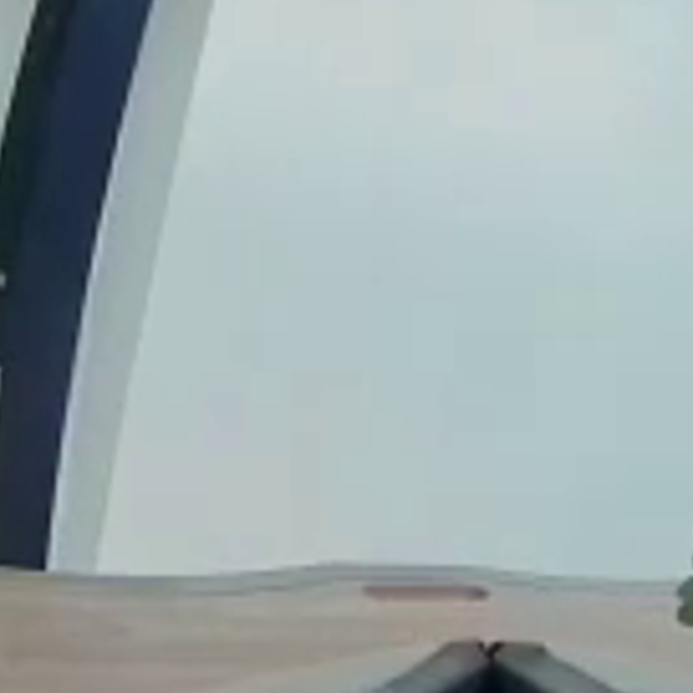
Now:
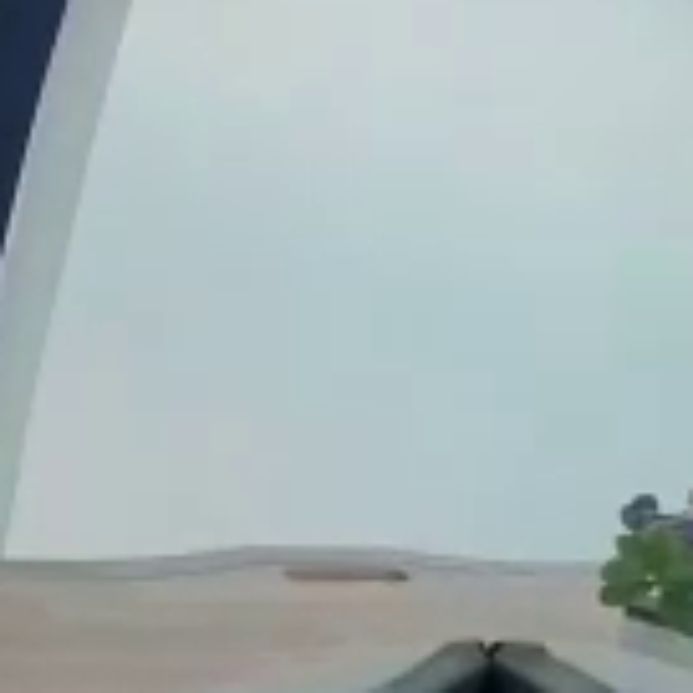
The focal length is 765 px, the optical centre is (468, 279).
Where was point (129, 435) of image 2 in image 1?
[216, 454]
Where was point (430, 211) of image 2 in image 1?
[509, 226]
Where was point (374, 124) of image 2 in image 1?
[450, 142]
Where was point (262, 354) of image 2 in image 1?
[345, 372]
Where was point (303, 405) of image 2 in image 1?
[386, 422]
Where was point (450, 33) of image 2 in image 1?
[523, 47]
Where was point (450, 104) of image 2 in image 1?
[526, 119]
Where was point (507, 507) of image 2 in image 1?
[594, 523]
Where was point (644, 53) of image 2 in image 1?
out of view
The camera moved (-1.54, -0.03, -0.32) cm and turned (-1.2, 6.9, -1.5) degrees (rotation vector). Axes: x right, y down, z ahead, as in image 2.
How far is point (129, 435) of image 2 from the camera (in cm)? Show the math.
Match in image 1: (216, 454)
Lens distortion: too large to triangulate
Depth by eye ≈ 88.9 cm
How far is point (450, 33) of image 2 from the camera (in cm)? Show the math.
Match in image 1: (523, 47)
Lens distortion: too large to triangulate
Depth by eye ≈ 107.4 cm
